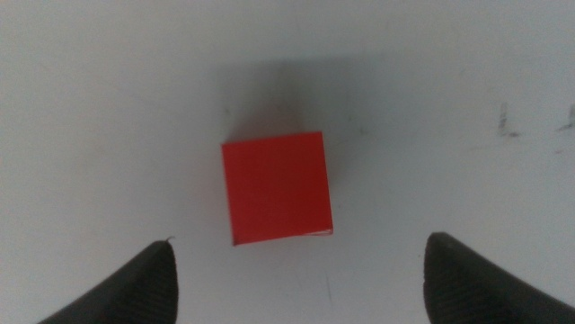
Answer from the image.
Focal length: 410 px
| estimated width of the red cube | 5.0 centimeters |
